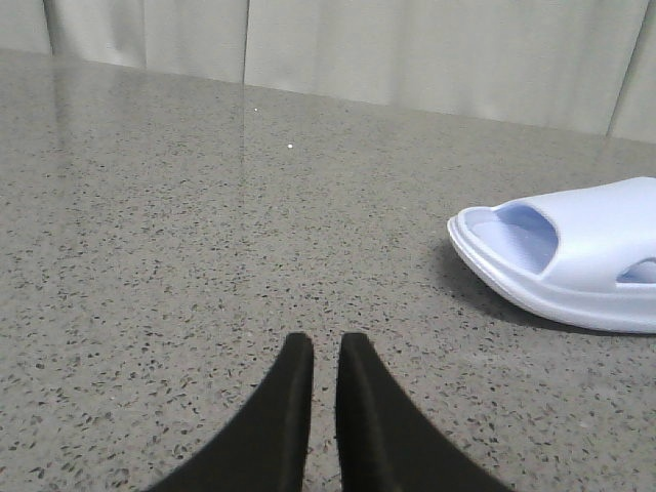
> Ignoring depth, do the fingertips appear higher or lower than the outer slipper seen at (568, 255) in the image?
lower
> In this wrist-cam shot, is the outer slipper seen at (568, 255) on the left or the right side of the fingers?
right
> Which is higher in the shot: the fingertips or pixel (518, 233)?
pixel (518, 233)
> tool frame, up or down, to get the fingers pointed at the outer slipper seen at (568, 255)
down
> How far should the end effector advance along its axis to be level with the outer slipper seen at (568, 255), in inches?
5.0
